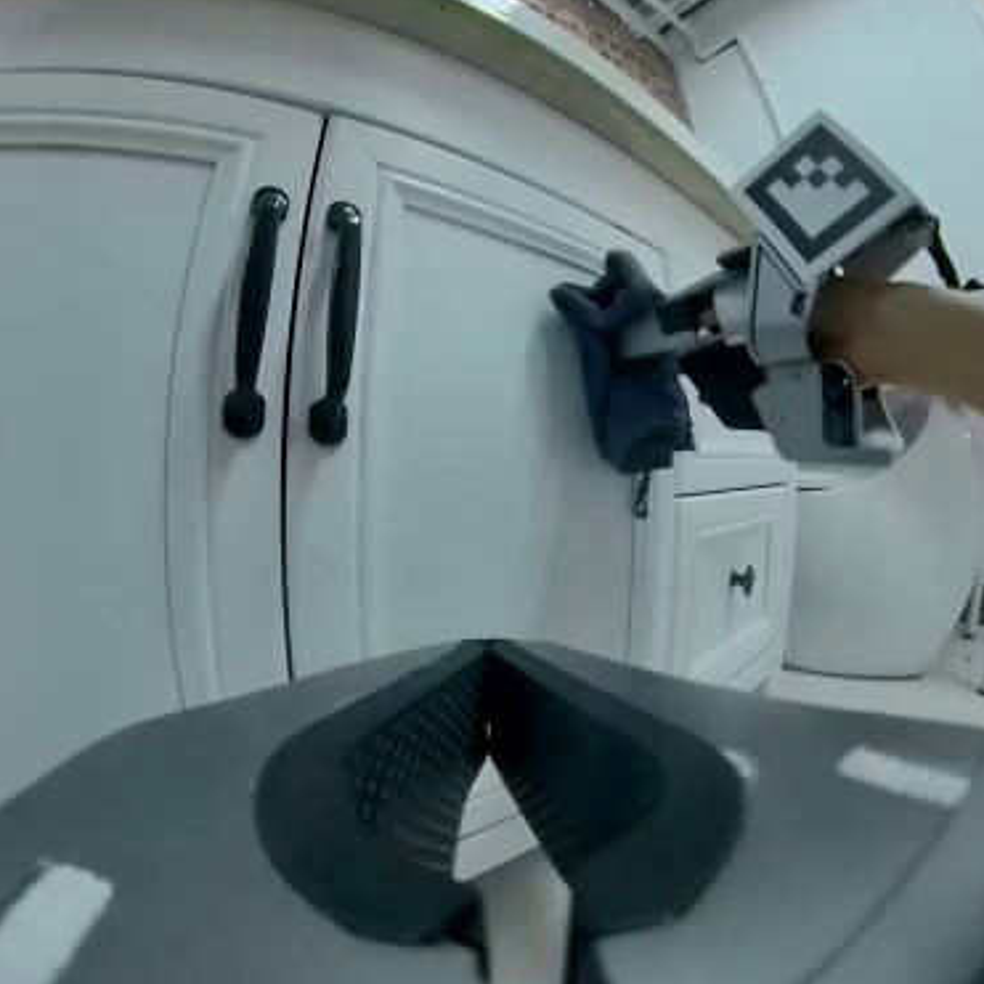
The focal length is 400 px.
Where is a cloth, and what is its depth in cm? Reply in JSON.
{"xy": [637, 404], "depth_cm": 25.9}
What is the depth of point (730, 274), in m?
0.184
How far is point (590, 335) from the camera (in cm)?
24.9
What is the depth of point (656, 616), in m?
0.308
